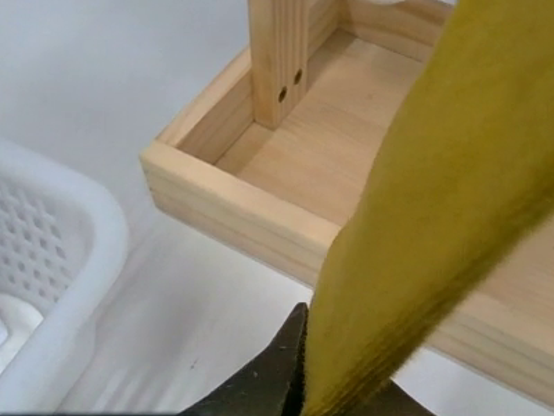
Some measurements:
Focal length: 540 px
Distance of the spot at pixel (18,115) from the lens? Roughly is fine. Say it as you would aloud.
sixteen inches
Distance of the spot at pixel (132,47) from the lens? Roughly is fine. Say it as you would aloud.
eighteen inches
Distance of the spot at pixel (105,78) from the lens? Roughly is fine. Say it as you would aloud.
seventeen inches
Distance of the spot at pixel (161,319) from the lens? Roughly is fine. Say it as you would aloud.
twelve inches
